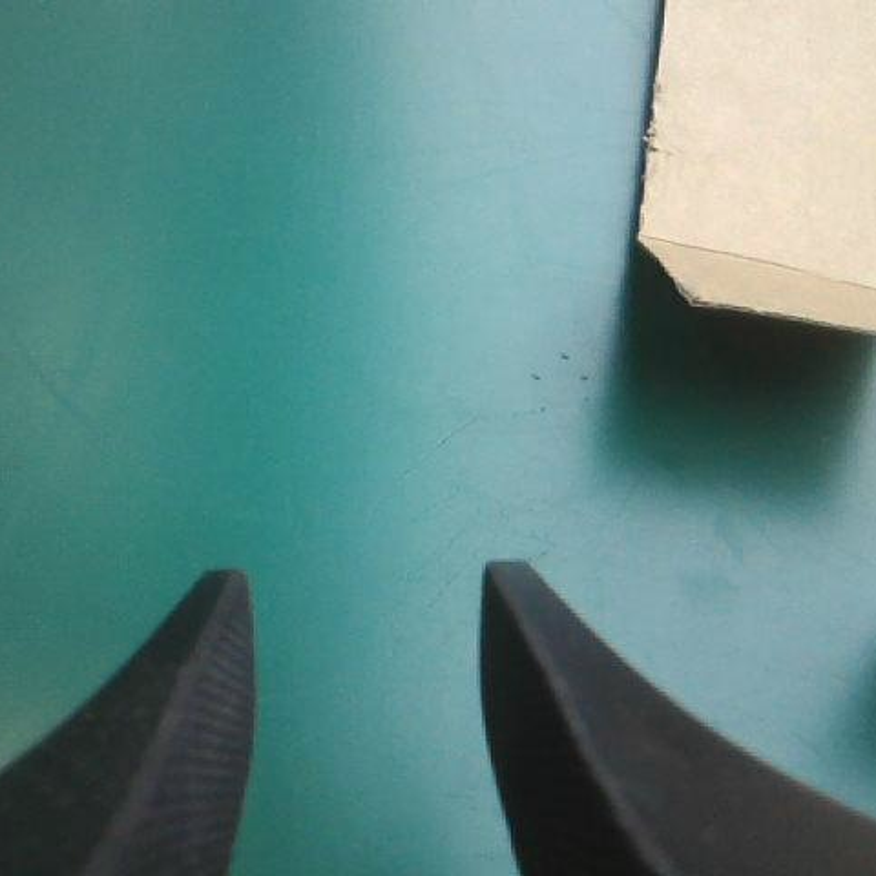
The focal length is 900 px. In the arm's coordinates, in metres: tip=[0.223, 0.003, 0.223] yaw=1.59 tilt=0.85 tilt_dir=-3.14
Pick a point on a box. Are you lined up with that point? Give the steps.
Box: at (782, 165)
Spot straight below the gripper: (363, 755)
Offset right in the picture ≈ 0.163 m
Offset up in the picture ≈ 0.202 m
Picture right, in the arm's axes = (cos(yaw), sin(yaw)) = (cos(1.59), sin(1.59)) = (-0.019, 1.000)
Picture up, in the arm's axes = (-sin(yaw), cos(yaw)) = (-1.000, -0.019)
Move = offset right × picture right + offset up × picture up = 0.163 × (-0.019, 1.000) + 0.202 × (-1.000, -0.019) = (-0.205, 0.159) m
Target = tip + move = (0.223, 0.003) + (-0.205, 0.159) = (0.018, 0.162) m
Length of the move = √((-0.205)² + 0.159²) = 0.259 m
Lined up (within 0.02 m)? 0.259 ≥ 0.02, so no
